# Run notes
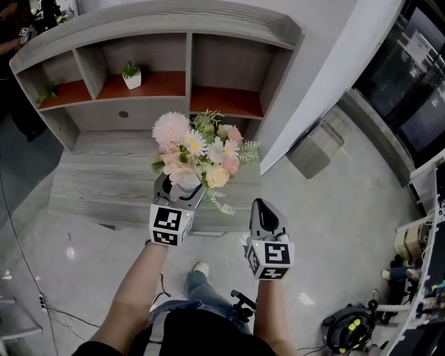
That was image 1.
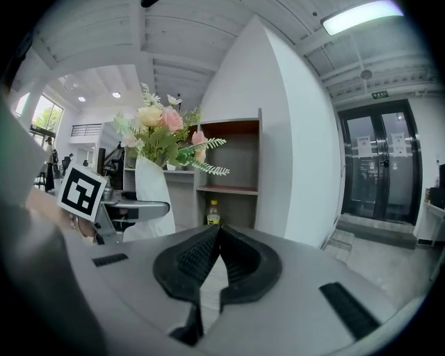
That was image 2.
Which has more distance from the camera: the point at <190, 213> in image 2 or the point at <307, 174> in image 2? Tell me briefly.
I'd go with the point at <190, 213> in image 2.
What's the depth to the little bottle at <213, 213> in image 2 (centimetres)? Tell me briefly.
The little bottle at <213, 213> in image 2 sits about 48cm away.
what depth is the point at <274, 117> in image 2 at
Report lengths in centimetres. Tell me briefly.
It's roughly 46cm from the lens.
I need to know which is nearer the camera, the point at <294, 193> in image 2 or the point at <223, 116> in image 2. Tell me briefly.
It looks like the point at <294, 193> in image 2 is nearer.
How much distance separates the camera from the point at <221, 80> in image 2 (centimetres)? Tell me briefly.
Roughly 108cm.
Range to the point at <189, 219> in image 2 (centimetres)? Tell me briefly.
Maybe 60cm.
